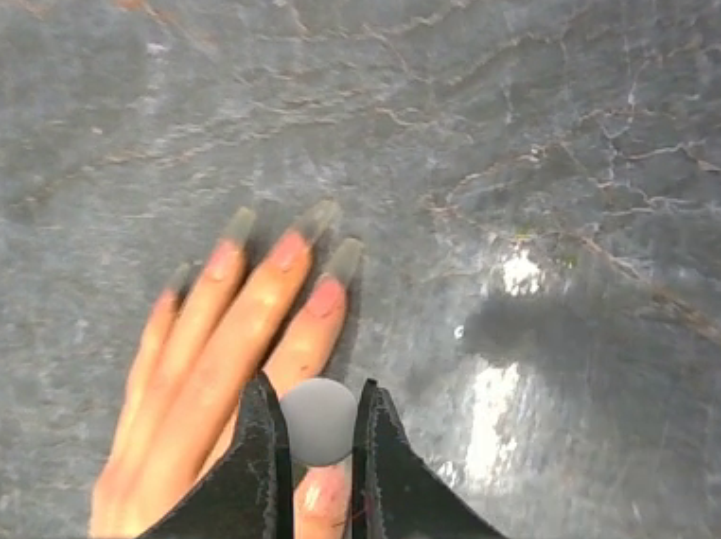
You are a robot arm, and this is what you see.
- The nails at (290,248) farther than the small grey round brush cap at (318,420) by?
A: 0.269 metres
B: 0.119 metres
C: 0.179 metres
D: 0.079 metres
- D
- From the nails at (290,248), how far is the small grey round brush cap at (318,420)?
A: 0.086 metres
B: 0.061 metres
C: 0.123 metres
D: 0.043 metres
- A
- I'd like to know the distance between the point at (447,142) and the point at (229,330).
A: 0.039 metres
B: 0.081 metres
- B
